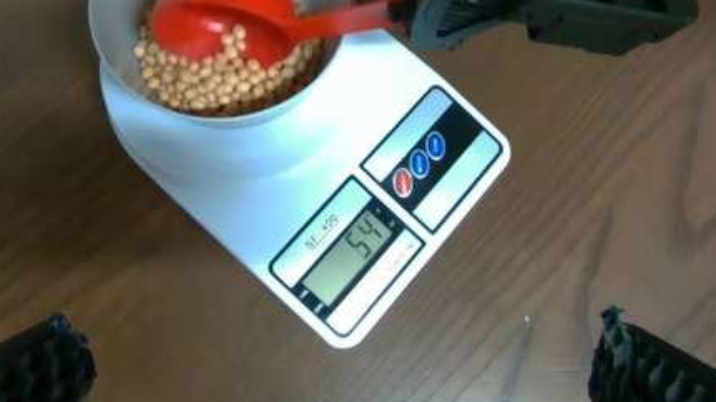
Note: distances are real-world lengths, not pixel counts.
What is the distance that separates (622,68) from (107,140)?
323 millimetres

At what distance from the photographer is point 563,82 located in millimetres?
342

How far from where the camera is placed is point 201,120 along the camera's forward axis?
235 mm

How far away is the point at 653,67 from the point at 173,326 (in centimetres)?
33.5

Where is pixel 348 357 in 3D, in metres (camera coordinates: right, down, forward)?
(-0.006, 0.084, 0.296)

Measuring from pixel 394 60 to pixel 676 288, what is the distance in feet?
0.693

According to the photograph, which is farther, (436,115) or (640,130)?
(640,130)

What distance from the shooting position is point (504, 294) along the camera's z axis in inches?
12.24

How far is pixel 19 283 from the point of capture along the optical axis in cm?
28.6

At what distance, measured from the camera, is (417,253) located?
0.968ft

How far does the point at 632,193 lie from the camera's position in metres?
0.331

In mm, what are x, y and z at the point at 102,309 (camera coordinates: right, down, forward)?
(-137, 58, 288)

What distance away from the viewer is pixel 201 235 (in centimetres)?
30.1

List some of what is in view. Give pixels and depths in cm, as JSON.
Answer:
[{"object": "red scoop", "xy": [220, 5], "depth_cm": 22.8}, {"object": "soybeans", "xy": [215, 75], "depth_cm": 26.6}, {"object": "scale", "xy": [304, 171], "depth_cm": 29.0}]

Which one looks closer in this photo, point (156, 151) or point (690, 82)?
point (156, 151)

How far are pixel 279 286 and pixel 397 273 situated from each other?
63 millimetres

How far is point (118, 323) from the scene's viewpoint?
0.287 m

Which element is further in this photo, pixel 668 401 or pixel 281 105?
pixel 281 105
